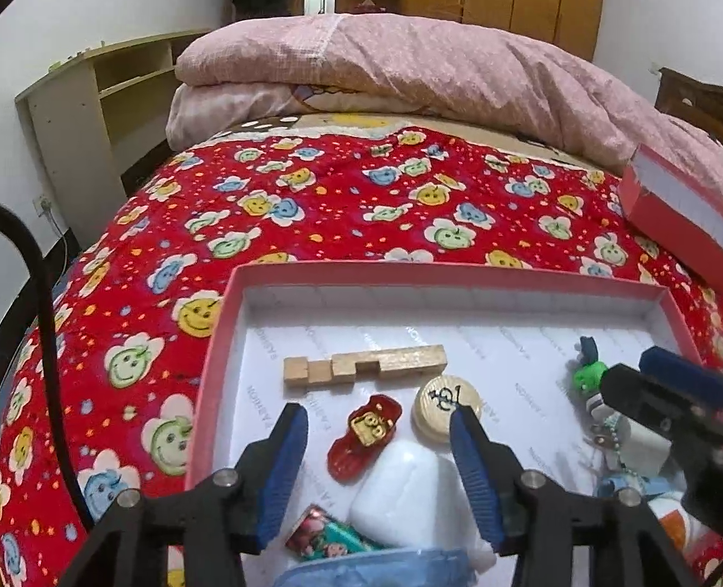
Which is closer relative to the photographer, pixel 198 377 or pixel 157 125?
pixel 198 377

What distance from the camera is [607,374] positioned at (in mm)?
110

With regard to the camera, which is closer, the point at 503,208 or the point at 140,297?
the point at 140,297

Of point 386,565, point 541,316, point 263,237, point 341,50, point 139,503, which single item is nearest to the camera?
point 139,503

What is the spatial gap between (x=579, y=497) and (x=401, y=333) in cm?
12.4

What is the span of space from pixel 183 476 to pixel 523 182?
42.4 centimetres

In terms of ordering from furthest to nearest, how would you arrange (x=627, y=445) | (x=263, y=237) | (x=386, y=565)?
(x=263, y=237)
(x=627, y=445)
(x=386, y=565)

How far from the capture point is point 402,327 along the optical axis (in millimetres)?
178

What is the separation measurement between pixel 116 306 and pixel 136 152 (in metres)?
1.723

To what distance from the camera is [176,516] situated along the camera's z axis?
0.059 metres

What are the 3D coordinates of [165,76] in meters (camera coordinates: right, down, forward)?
(-1.017, -1.156, 1.293)

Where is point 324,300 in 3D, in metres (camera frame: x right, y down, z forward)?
(-0.019, 0.003, 0.175)

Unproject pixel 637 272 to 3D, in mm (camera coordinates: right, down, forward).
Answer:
(240, -25, 227)

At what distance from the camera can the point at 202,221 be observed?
0.875ft

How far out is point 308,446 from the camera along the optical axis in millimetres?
137

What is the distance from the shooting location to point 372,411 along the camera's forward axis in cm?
13.7

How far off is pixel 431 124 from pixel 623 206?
342mm

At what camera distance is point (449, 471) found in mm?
115

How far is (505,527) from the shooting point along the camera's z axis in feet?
0.185

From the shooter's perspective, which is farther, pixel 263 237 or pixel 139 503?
pixel 263 237

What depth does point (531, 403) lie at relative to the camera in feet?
0.500

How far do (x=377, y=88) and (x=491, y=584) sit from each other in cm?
64.2

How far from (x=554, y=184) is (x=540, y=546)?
427mm
